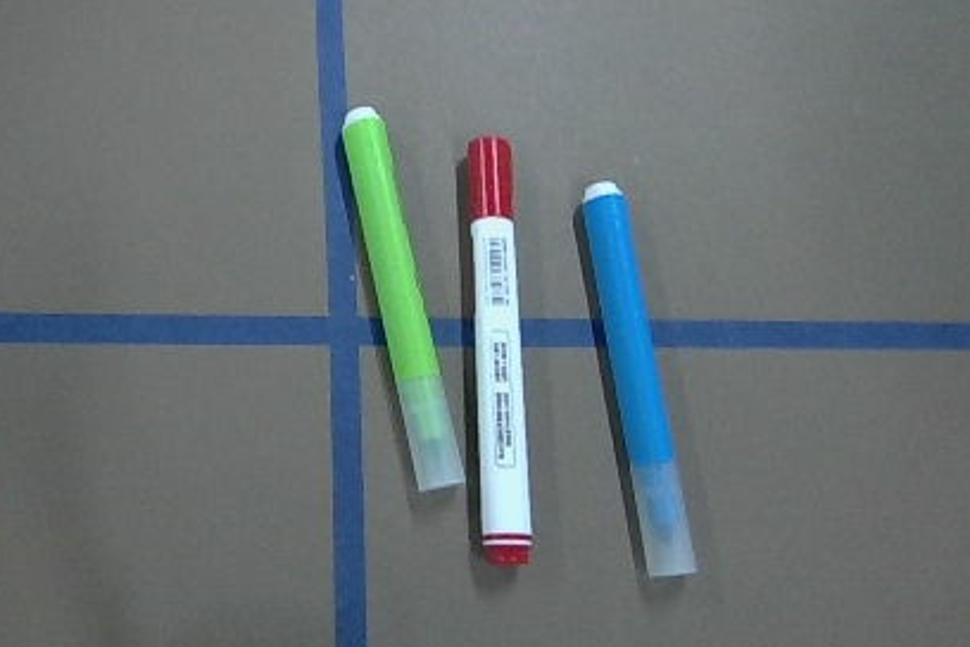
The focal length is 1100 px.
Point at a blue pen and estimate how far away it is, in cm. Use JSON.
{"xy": [605, 210], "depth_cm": 38.8}
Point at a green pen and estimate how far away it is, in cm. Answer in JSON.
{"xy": [374, 174], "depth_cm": 38.3}
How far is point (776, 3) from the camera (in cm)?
44.4
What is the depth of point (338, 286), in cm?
37.9
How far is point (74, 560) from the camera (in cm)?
33.7
